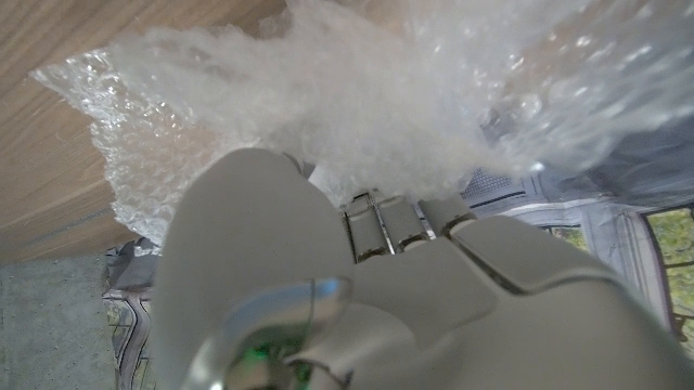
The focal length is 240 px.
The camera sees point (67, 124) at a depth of 232 millimeters.
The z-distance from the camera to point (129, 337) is 755 millimeters.
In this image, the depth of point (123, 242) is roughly 791 millimeters.
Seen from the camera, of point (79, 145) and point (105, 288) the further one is point (105, 288).
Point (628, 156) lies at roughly 427 millimeters from the camera.
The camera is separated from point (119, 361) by 748 millimeters.
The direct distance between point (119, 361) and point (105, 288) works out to 226 millimeters.
